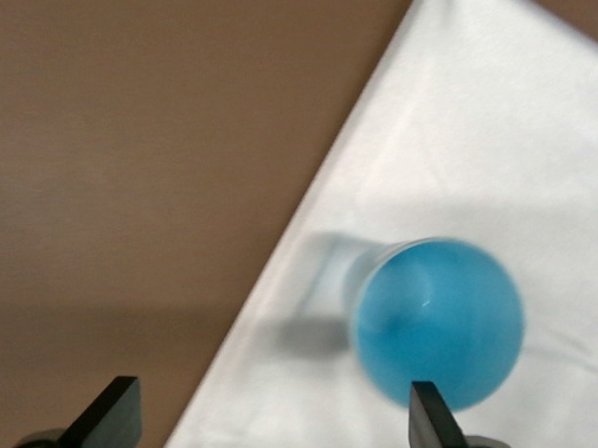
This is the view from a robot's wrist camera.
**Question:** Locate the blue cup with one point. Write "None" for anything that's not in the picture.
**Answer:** column 439, row 320

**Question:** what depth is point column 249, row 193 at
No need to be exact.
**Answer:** 272 millimeters

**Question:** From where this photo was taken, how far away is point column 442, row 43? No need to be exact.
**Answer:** 276 millimeters

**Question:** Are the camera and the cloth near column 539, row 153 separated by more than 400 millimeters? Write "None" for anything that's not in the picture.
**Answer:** No

